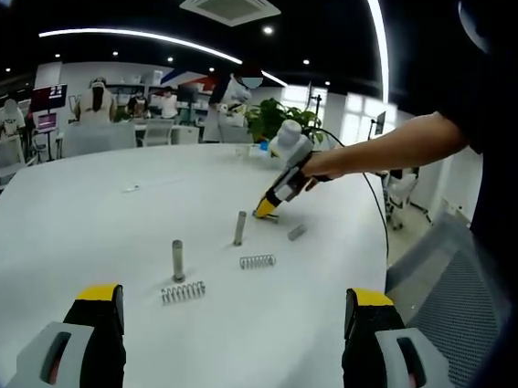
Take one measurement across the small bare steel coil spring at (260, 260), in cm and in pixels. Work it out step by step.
Real size ≈ 5.3 cm
Endpoints: (239, 263), (275, 259)
Apparent size = sqrt((275 - 239)^2 + (263 - 259)^2) = 36 px
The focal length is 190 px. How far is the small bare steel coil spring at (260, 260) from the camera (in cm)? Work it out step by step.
Distance = focal length * real size / apparent size = 190 * 5.3 / 36 = 28.0 cm
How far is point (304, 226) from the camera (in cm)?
39.5
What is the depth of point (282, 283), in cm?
24.0
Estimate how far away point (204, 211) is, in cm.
40.1
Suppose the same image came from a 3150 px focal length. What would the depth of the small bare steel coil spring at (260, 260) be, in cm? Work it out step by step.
Distance = focal length * real size / apparent size = 3150 * 5.3 / 36 = 463.8 cm
